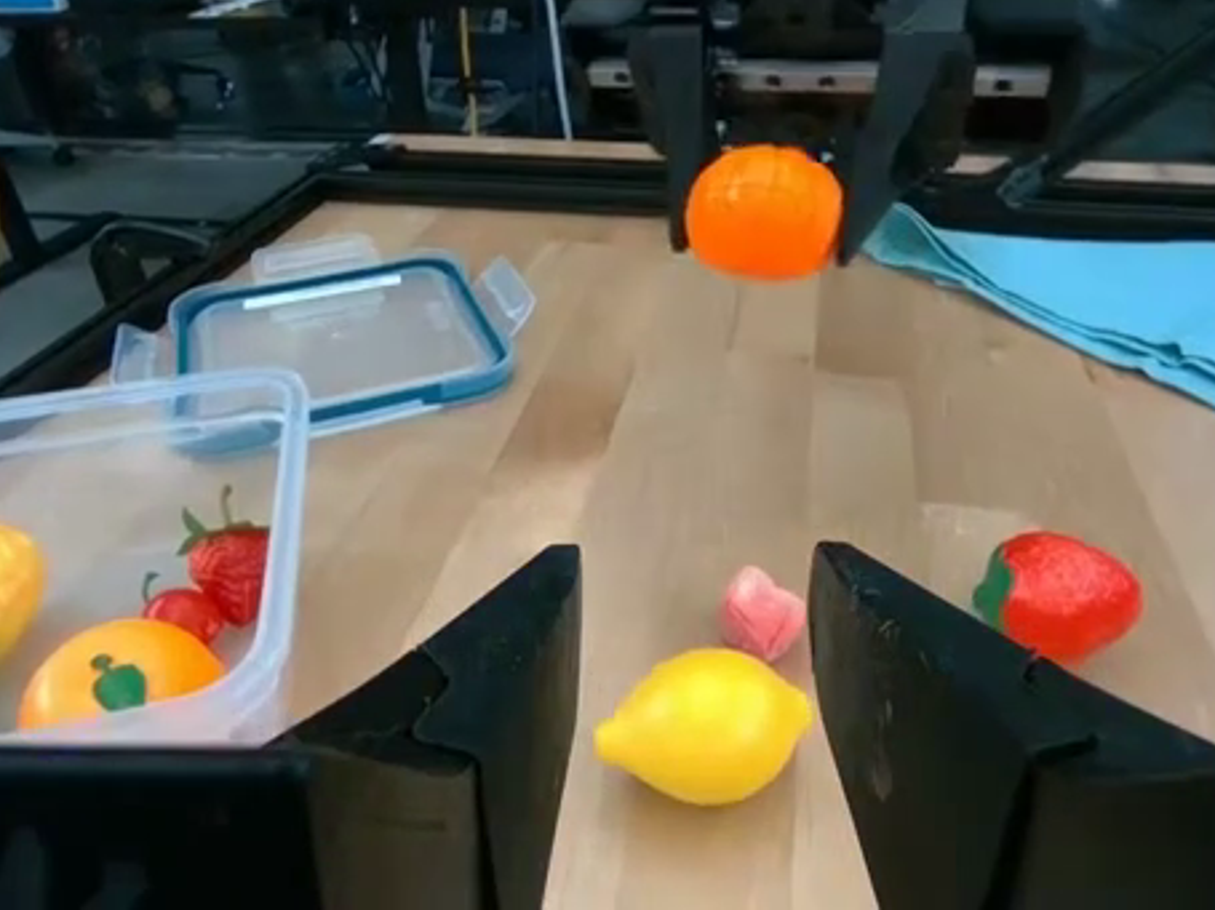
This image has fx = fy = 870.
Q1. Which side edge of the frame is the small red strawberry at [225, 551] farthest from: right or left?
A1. Right

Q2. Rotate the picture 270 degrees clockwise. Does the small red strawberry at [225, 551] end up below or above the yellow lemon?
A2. Below

